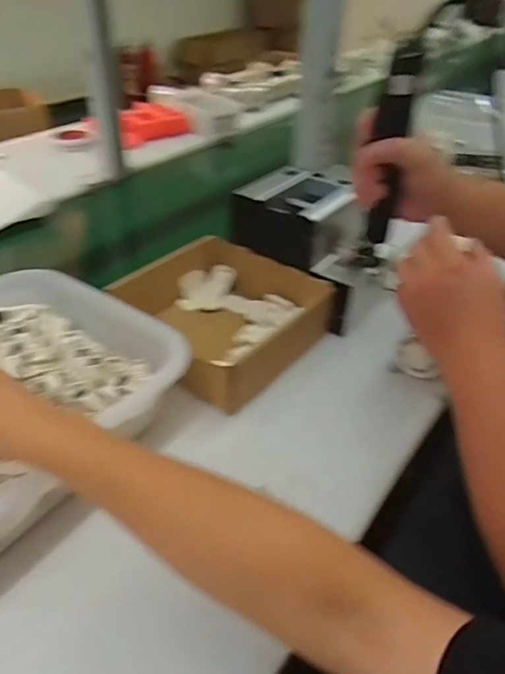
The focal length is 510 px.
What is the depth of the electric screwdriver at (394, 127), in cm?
53.3
